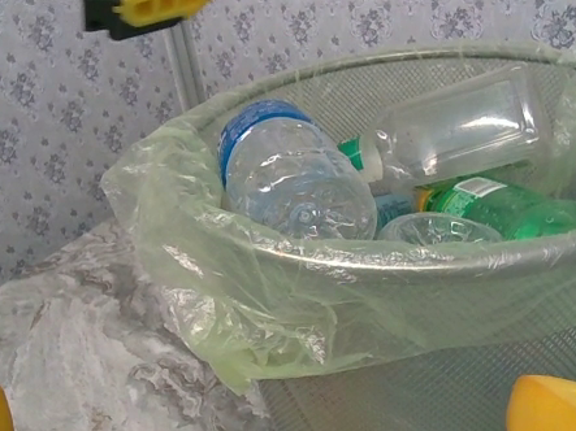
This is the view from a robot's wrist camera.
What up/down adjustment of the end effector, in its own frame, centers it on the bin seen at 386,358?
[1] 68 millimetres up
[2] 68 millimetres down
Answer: 2
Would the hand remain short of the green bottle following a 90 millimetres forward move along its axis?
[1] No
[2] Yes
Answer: 2
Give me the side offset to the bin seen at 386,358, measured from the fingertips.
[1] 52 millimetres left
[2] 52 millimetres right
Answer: 2
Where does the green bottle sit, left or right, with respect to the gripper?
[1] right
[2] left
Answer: 1
